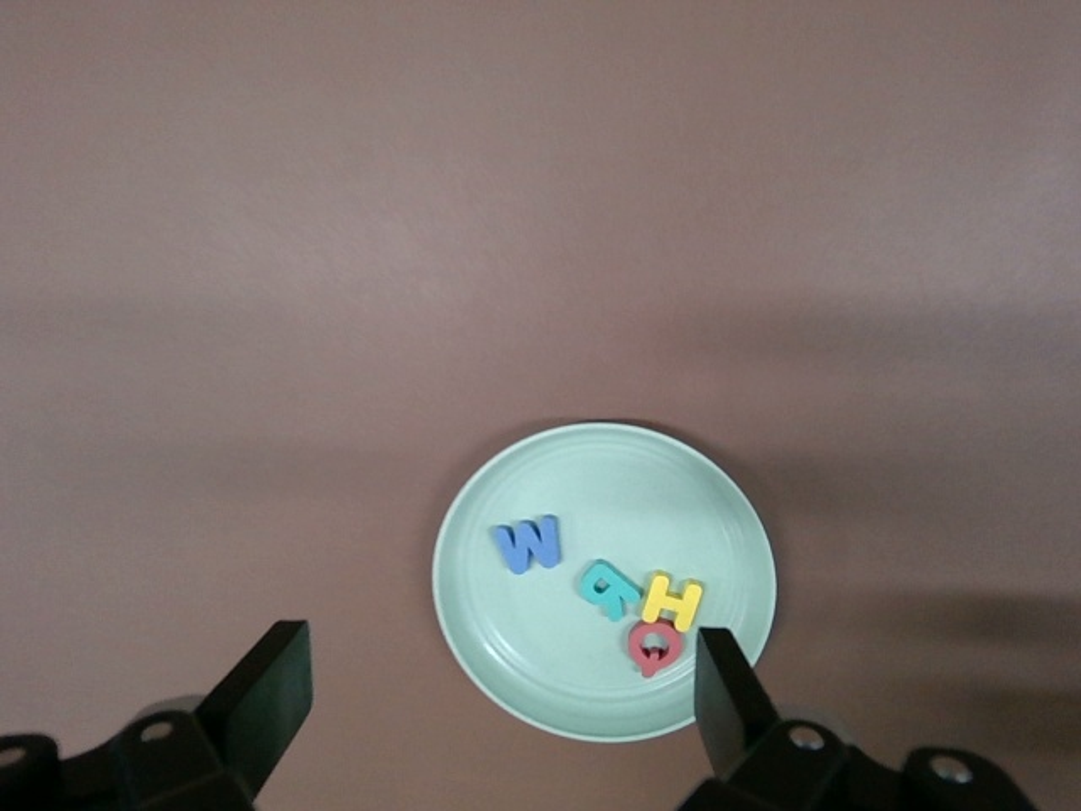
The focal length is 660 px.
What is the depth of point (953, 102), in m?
0.341
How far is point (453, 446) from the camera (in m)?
0.404
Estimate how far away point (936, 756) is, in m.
0.099
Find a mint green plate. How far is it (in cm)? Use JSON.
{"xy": [644, 506], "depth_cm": 39.2}
